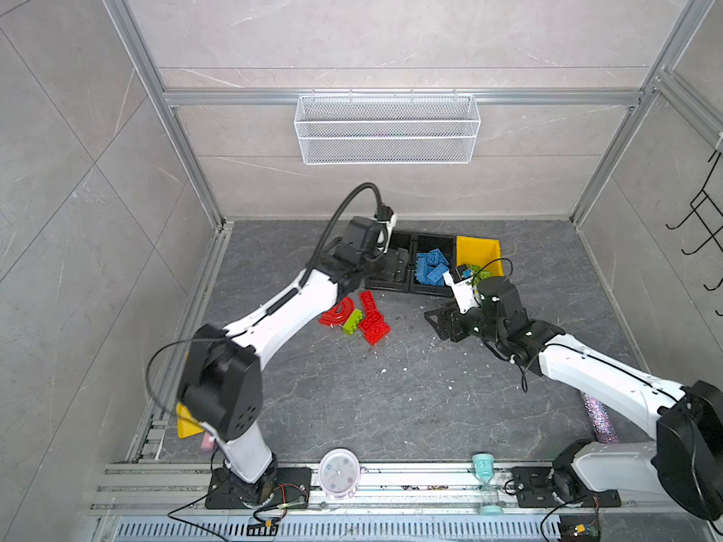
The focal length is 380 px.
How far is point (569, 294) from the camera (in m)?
1.057
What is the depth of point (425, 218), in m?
1.247
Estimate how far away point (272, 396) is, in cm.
87.4
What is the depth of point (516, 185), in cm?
117.6
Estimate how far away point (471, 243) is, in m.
1.086
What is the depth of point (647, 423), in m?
0.460
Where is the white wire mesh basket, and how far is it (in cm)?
(352, 127), 91.9 cm
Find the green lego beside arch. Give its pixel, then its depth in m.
(355, 318), 0.971 m
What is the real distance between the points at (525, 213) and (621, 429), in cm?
68.1
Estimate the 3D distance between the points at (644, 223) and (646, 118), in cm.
26.9
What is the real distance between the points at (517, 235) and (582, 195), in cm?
24.5
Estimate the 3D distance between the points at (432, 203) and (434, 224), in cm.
6.9
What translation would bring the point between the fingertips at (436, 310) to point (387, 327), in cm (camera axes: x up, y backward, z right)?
-6.4, -12.1, -10.9
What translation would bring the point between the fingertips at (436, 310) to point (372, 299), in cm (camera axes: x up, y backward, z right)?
0.1, -17.3, -14.9
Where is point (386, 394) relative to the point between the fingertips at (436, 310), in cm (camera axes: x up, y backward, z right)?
-19.9, -2.2, -11.3
